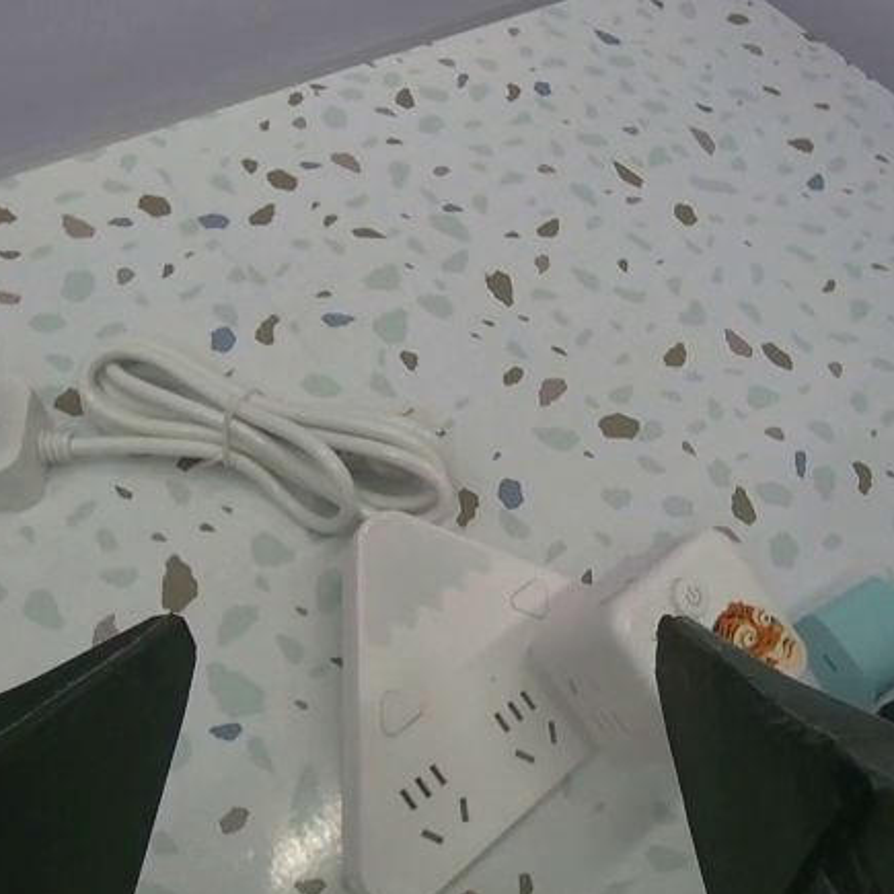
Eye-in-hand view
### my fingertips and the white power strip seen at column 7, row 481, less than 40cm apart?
yes

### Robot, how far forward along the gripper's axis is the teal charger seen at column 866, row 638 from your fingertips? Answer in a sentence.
The approach depth from the fingertips to the teal charger seen at column 866, row 638 is about 9cm.

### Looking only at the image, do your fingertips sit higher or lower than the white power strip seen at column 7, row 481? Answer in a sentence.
In the image, the fingertips appear lower than the white power strip seen at column 7, row 481.

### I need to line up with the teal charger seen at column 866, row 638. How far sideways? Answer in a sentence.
The lateral offset of the teal charger seen at column 866, row 638 from the gripper fingertips is 17cm right.

